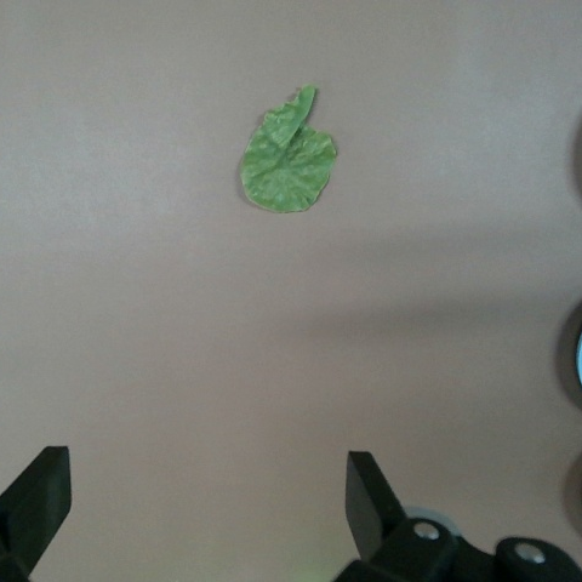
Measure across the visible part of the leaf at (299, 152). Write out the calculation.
Real span ≈ 9.9 cm
Edges: (256, 131), (331, 168)
Span in the image = √((331 - 256)² + (168 - 131)²) = 84 px
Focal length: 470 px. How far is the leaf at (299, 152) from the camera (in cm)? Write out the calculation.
Depth = focal length × real span / span in the image = 470 × 9.9 / 84 = 55.4 cm
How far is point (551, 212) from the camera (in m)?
0.56
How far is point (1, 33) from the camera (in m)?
0.55
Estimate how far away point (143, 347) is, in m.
0.61
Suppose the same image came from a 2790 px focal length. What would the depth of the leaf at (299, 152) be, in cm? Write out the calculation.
Depth = focal length × real span / span in the image = 2790 × 9.9 / 84 = 328.8 cm
